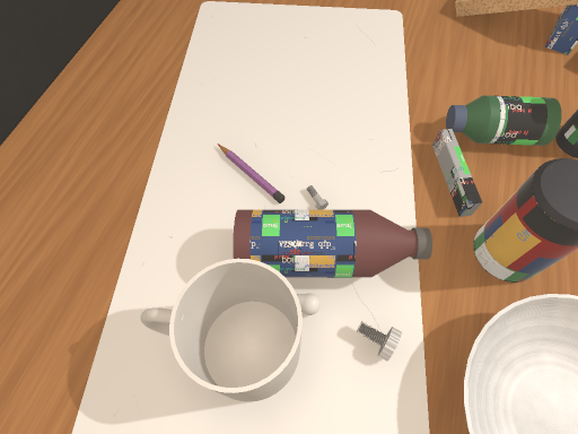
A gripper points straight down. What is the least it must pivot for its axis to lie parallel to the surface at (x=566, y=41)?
0°
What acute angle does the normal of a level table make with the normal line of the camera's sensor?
28°
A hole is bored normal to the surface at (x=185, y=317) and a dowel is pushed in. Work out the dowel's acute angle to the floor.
0°
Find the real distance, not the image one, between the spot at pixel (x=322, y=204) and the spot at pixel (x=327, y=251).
87mm
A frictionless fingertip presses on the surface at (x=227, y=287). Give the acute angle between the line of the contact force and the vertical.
90°
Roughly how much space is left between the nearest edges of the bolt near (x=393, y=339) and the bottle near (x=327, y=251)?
39mm
